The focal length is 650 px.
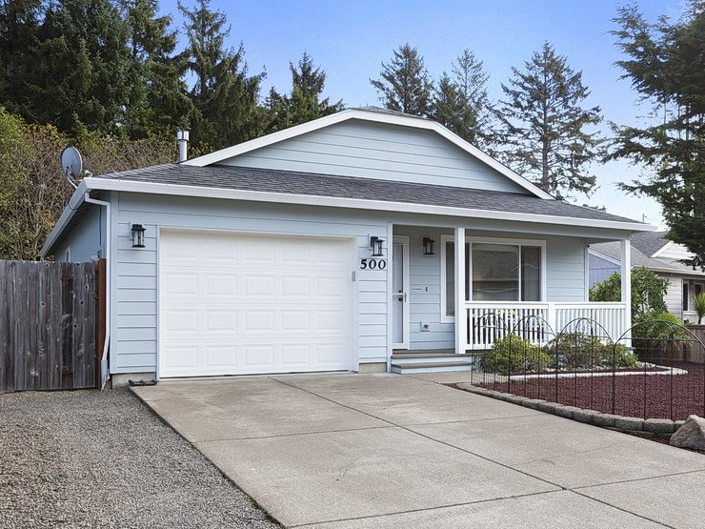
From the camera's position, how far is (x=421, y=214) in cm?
1047

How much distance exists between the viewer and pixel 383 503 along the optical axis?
3716 millimetres

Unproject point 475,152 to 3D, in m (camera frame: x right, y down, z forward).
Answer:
(2.48, -2.21, 12.97)

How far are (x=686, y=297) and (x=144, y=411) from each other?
22634mm

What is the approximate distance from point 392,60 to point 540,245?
24085 millimetres

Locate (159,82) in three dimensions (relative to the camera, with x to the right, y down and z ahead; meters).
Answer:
(-7.16, -6.77, 25.45)

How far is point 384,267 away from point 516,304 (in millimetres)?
2513

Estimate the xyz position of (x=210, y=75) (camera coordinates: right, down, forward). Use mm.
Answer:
(-5727, -7628, 27506)

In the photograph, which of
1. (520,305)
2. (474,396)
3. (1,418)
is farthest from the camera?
(520,305)

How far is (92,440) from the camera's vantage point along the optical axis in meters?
5.47

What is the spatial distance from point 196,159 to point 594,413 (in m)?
7.64

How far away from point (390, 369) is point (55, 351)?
4.64 metres

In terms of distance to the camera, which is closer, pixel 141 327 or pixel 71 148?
pixel 141 327

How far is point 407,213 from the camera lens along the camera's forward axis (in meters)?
10.3

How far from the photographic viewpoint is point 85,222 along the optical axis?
10.7 meters

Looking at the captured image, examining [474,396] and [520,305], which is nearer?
[474,396]

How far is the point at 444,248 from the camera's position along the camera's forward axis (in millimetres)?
11772

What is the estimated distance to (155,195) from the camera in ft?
29.2

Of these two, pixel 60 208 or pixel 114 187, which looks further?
pixel 60 208

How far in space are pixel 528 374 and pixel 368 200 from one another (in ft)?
11.8

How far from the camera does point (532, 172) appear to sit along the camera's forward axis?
33308 mm

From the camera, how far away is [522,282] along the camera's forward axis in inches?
475

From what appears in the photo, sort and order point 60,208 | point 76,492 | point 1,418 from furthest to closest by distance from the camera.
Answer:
point 60,208, point 1,418, point 76,492
